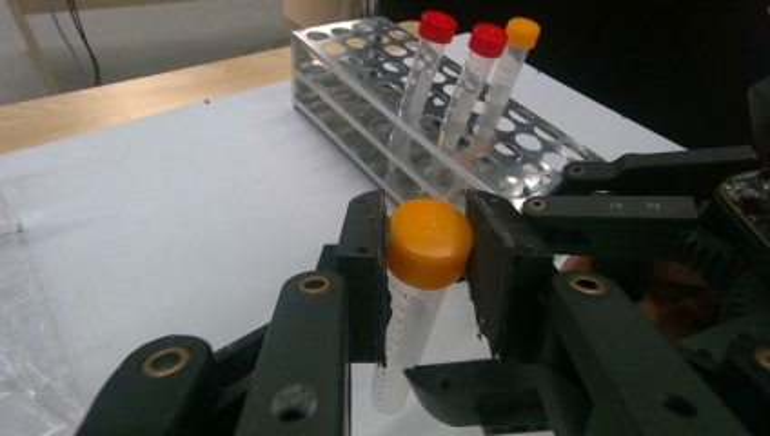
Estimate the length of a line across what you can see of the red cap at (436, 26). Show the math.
Actual span ≈ 1.9 cm
Edge pixels: (421, 22), (452, 32)
Span in pixels = sqrt((452 - 421)^2 + (32 - 22)^2) = 33 px
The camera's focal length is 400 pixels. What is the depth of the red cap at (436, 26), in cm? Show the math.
Distance = focal length * actual span / span in pixels = 400 * 1.9 / 33 = 23.0 cm
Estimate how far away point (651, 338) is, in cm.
5.7
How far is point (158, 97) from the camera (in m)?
0.390
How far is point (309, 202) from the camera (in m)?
0.298
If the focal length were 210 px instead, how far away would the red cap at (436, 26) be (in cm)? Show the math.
Distance = focal length * actual span / span in pixels = 210 * 1.9 / 33 = 12.1 cm
